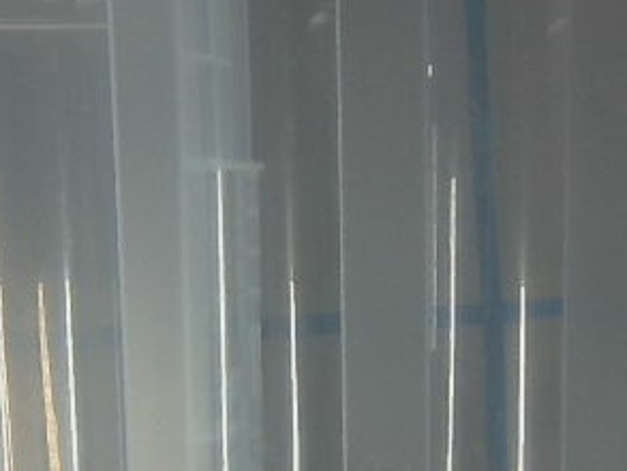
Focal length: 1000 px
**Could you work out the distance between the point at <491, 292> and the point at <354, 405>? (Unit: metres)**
Approx. 0.083 meters.

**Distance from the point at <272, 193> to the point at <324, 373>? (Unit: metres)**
Approx. 0.086 meters.

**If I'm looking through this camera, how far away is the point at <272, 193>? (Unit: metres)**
Approx. 0.460 meters.

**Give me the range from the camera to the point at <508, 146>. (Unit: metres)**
Approx. 0.447 meters.

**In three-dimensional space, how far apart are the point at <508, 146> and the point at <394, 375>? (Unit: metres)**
Approx. 0.118 meters.

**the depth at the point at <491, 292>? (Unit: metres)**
Approx. 0.452 meters.

